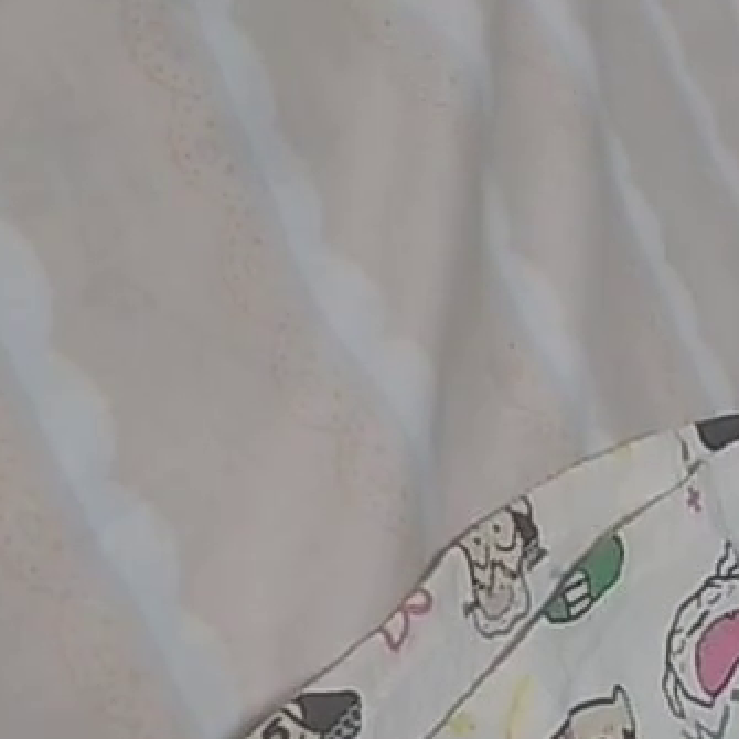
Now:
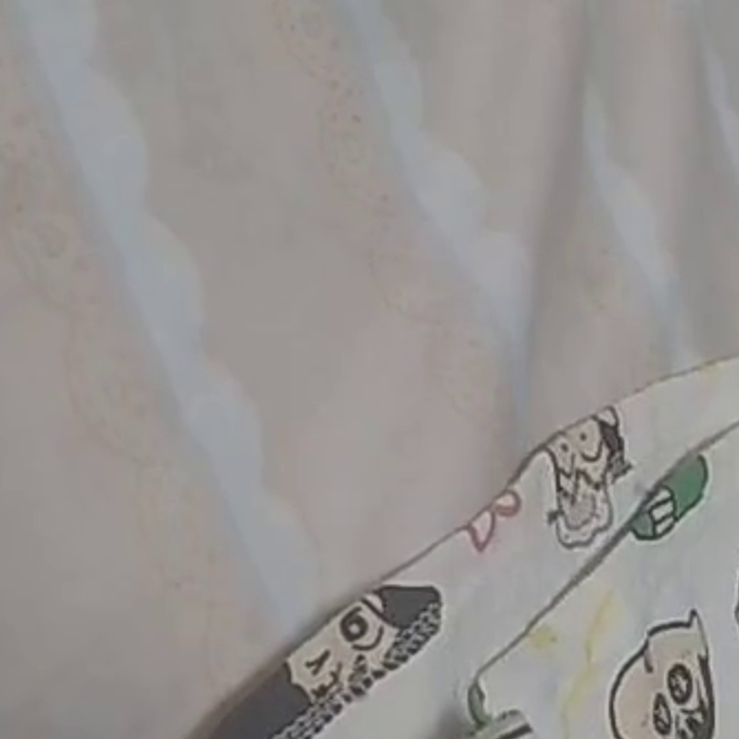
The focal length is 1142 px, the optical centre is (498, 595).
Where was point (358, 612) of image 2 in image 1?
[279, 721]
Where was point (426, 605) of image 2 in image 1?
[346, 708]
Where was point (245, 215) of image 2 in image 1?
[148, 345]
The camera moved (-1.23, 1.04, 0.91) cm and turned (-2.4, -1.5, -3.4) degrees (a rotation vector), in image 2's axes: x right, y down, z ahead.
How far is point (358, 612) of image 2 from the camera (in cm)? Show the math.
Same point in image 1: (279, 721)
Lens distortion: small
Corrected for the turn = (279, 721) rotated by (2.4, 1.5, 3.4) degrees = (305, 660)
Parallax in x = 305 − 358 = -53 px
Pixels from centre = 305 − 498 = -193 px
Depth = (focal length × move right − pixels from centre × move ahead) / parallax = (1142 × (-1.23) − (-193) × 0.91) / (-53) = (-1404.66 − (-175.63)) / (-53) = -1229.03 / (-53) = 23.2 cm
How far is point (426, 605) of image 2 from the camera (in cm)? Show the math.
Same point in image 1: (346, 708)
Lens distortion: small
Corrected for the turn = (346, 708) rotated by (2.4, 1.5, 3.4) degrees = (372, 651)
Parallax in x = 372 − 426 = -54 px
Pixels from centre = 372 − 498 = -126 px
Depth = (focal length × move right − pixels from centre × move ahead) / parallax = (1142 × (-1.23) − (-126) × 0.91) / (-54) = (-1404.66 − (-114.66)) / (-54) = -1290 / (-54) = 23.9 cm
